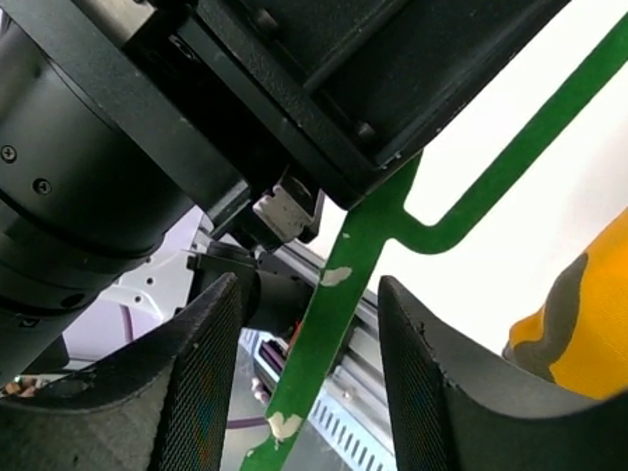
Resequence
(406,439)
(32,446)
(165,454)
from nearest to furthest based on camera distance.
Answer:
(32,446) < (165,454) < (406,439)

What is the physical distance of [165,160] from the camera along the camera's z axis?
0.098 metres

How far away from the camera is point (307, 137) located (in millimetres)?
104

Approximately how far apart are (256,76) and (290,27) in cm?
1.3

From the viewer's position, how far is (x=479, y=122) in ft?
1.523

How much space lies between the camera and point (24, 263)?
4.66 inches

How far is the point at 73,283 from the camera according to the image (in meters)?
0.128

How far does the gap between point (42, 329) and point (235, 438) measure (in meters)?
0.534

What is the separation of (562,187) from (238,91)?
34.7cm

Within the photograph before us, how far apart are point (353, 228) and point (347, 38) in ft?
0.159

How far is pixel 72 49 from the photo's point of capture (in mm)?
92

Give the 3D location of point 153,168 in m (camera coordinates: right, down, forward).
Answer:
(-0.034, -0.014, 0.117)

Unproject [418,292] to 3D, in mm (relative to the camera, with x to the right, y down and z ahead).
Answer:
(90, 49, 472)

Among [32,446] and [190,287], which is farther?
[190,287]

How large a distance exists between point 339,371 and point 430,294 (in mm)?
126

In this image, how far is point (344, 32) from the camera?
0.105 meters

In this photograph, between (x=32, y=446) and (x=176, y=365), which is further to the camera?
(x=176, y=365)

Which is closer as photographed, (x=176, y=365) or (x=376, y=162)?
(x=176, y=365)

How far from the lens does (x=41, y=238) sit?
0.378 ft

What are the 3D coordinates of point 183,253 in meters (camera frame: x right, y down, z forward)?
(-0.119, 0.016, 0.502)

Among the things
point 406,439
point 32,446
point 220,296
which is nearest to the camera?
point 32,446

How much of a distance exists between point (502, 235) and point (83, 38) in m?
0.378

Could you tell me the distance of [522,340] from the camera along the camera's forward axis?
16.8 centimetres
